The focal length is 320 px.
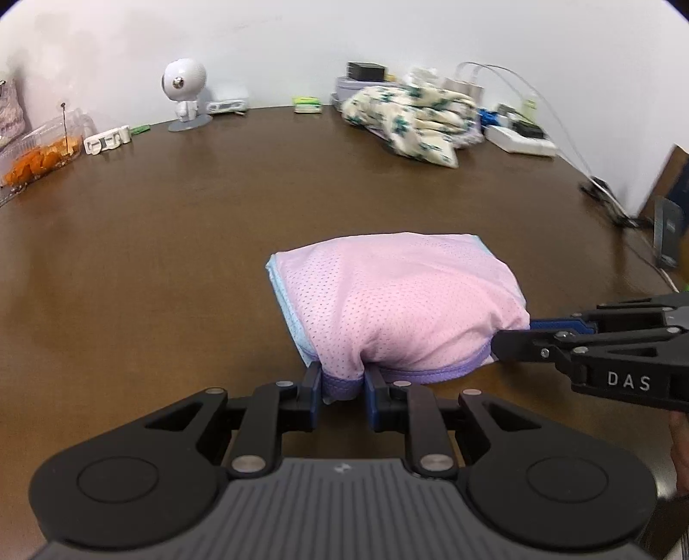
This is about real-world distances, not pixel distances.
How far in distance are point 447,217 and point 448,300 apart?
0.551ft

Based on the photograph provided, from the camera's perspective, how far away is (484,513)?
0.04 metres

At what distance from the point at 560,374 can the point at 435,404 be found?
157 millimetres

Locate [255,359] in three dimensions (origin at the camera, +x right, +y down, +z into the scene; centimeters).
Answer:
(-5.3, 4.2, 18.3)

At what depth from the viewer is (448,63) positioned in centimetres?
53.2

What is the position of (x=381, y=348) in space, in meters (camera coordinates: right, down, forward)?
(0.017, 0.027, 0.147)

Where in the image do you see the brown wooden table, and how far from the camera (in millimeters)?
[172, 241], 253 millimeters

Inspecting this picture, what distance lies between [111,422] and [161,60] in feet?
2.14

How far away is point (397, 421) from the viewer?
0.327 ft

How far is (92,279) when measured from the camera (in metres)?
0.22

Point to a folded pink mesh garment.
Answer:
(401,297)

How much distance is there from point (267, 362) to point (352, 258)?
78 mm

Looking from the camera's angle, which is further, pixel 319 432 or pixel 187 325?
pixel 187 325

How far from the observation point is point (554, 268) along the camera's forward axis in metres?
0.26

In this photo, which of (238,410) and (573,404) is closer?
(238,410)

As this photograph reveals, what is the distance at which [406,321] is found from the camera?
0.494 ft

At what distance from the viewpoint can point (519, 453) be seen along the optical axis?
58 millimetres

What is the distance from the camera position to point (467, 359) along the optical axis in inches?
6.42

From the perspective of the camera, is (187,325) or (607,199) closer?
(187,325)
